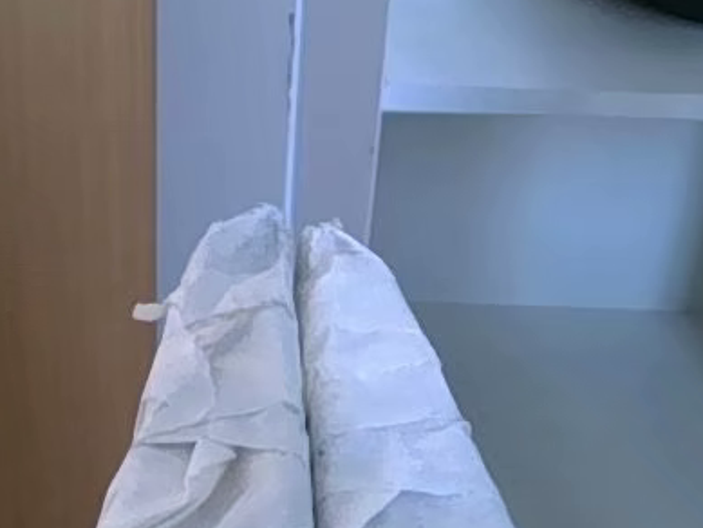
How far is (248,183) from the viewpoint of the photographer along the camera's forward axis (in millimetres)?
738

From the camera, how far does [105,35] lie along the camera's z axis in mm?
589

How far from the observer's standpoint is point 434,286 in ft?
4.287

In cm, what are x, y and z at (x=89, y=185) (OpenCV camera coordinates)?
(-14.3, -4.2, 62.3)

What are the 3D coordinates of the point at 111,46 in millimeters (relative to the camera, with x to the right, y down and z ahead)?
(-124, -111, 591)

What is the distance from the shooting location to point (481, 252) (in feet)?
4.302

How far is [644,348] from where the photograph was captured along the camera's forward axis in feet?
4.293

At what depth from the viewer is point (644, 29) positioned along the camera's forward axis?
0.904 metres

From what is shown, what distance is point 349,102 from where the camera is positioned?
2.385 ft

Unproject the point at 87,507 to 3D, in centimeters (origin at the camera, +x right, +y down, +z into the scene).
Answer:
(-16.6, 15.2, 71.3)

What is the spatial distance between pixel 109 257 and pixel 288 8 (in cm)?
18.2

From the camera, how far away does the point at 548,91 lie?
80.1 centimetres

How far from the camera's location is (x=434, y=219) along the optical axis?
1.288 metres
